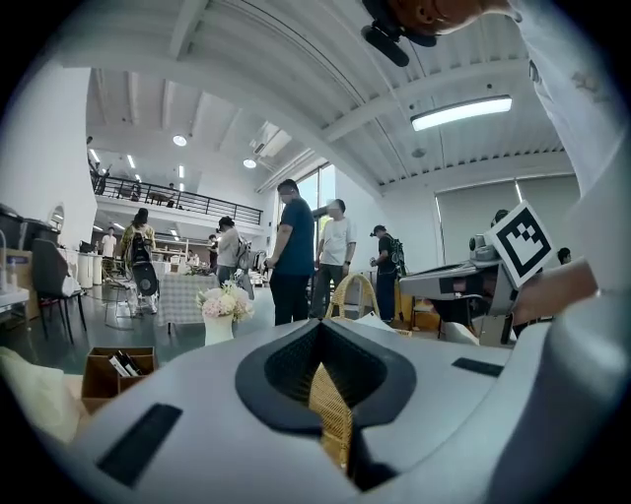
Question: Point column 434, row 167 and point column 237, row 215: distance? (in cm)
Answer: 625.5 cm

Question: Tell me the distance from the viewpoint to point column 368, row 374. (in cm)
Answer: 6.1 cm

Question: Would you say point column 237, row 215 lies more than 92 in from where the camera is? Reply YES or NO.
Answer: YES

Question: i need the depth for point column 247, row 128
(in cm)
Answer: 320.3 cm

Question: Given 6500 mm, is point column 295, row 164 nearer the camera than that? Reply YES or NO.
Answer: YES

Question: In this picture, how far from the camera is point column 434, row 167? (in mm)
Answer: 2208 mm

